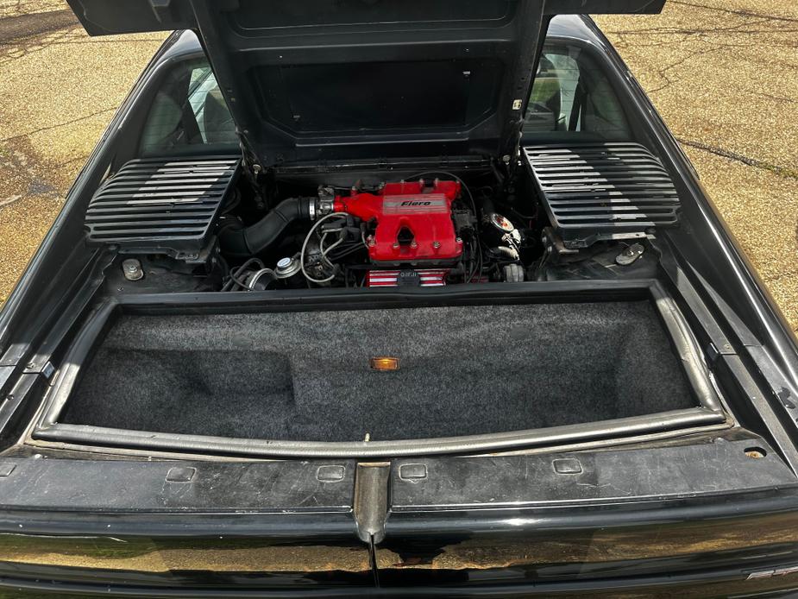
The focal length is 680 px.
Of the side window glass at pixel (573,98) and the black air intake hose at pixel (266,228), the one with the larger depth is the side window glass.
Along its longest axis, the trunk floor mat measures 1.2 m.
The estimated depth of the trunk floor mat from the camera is 1.4 m.
